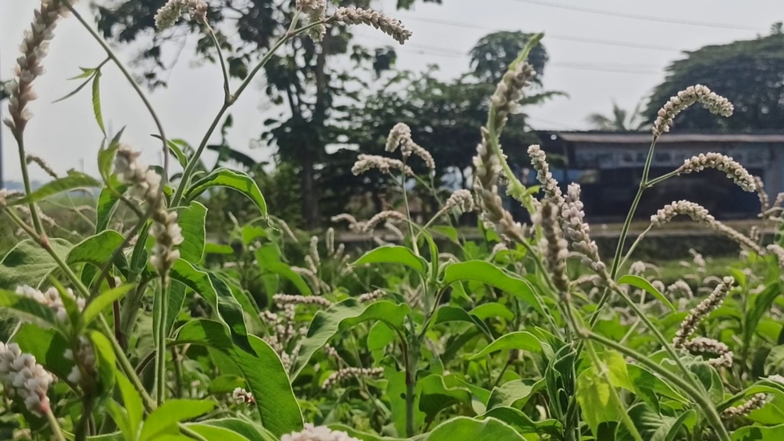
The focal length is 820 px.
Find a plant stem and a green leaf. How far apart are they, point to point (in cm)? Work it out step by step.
Plant stem: pixel (231, 102), depth ≈ 48.7 cm
Green leaf: pixel (254, 373), depth ≈ 45.7 cm
Difference across the image ≈ 15.7 cm
Depth difference = 48.7 - 45.7 = 3.0 cm
Straight-line distance = √(difference across the image² + depth difference²) = √(15.7² + 3.0²) = 16.0 cm
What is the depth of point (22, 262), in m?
0.455
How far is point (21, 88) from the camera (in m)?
0.353
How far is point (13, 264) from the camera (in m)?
0.452
